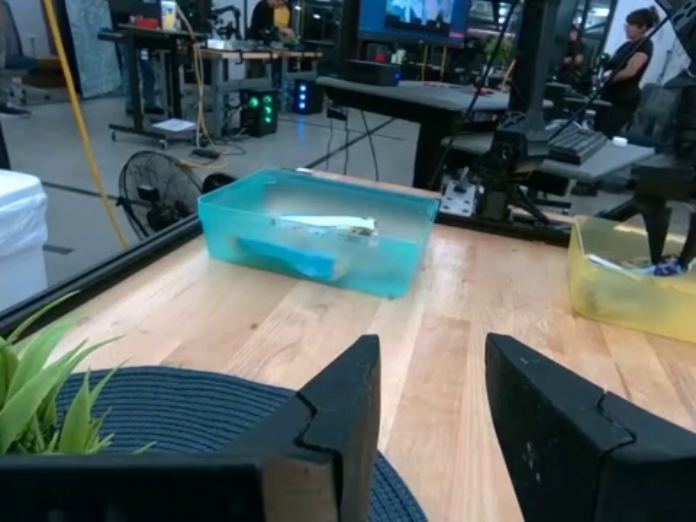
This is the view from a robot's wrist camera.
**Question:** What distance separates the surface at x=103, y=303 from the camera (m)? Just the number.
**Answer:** 0.45

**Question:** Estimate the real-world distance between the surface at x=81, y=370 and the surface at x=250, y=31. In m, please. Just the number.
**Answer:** 4.38

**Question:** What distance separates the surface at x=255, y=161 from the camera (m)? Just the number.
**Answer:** 3.44

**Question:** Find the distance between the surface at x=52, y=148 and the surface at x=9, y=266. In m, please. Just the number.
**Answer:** 2.67

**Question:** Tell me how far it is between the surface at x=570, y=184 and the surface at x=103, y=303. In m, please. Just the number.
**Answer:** 0.85

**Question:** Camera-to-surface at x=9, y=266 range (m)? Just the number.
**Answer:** 1.40

